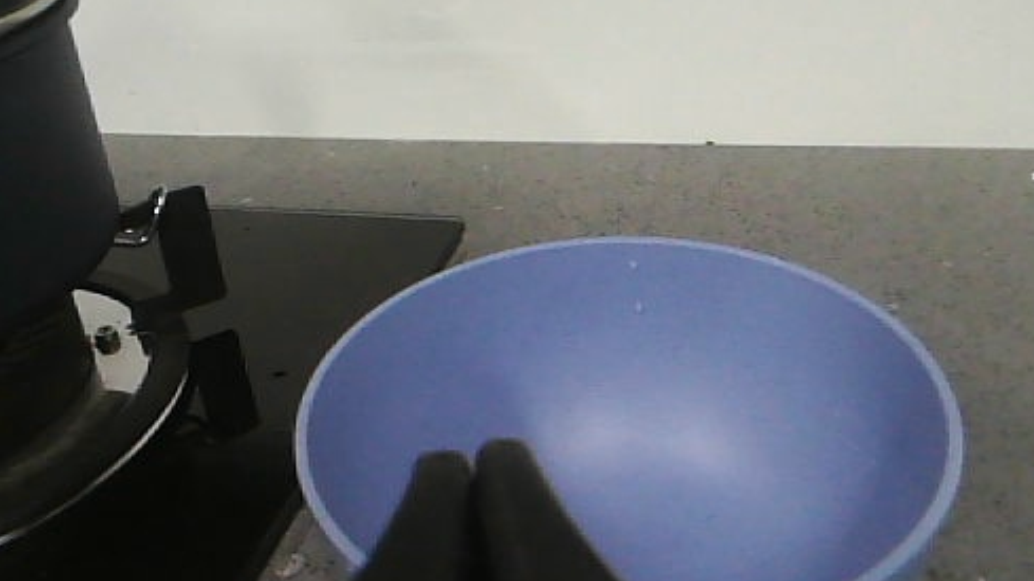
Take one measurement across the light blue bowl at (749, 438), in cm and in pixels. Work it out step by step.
Actual span ≈ 14.6 cm
Edge pixels: (350, 332), (928, 544)
Span in the image = √((928 − 350)² + (544 − 332)²) = 616 px
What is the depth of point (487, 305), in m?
0.301
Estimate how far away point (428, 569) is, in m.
0.086
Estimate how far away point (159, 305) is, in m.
0.401
